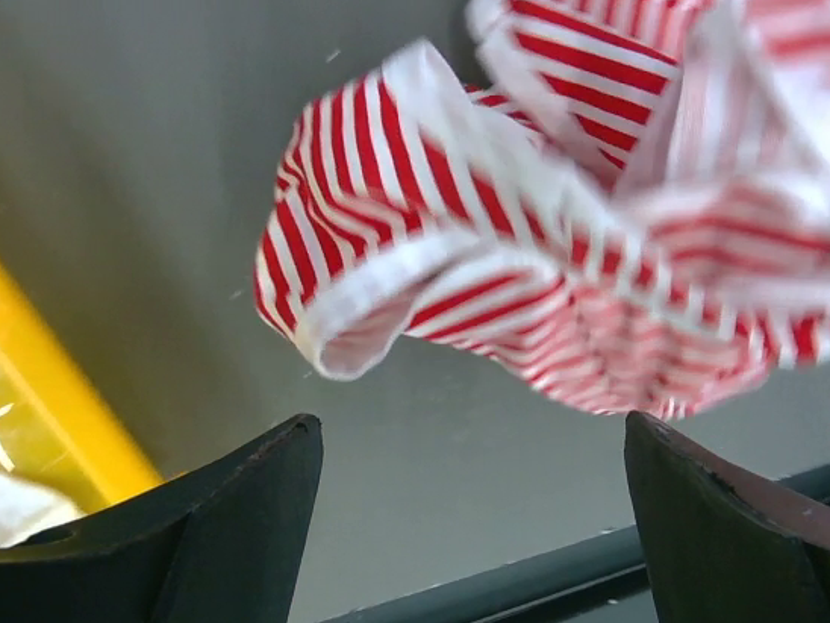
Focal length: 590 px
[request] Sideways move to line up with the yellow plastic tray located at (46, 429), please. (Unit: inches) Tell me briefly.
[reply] 5.5 inches left, roughly.
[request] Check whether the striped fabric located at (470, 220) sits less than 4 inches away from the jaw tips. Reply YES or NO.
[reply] YES.
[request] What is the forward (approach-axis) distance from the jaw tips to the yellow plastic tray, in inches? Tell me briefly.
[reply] Around 0.9 inches to go.
